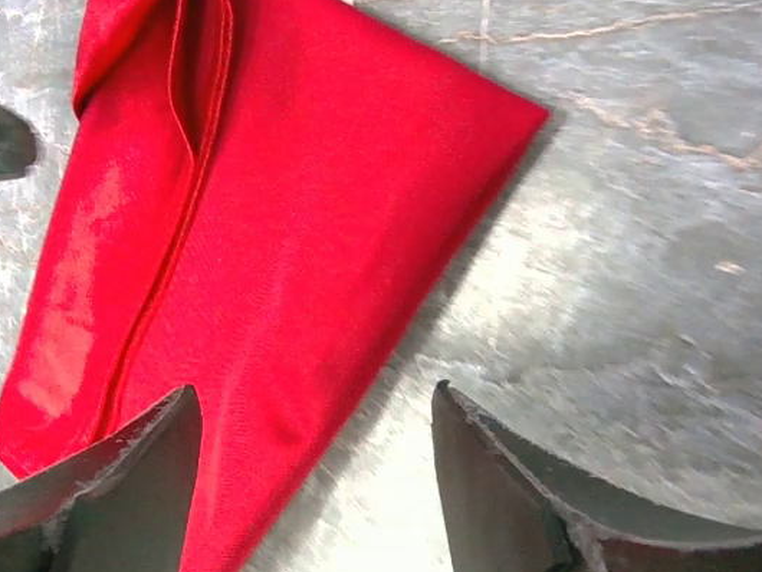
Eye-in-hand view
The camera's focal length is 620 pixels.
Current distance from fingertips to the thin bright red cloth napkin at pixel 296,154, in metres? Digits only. 0.081
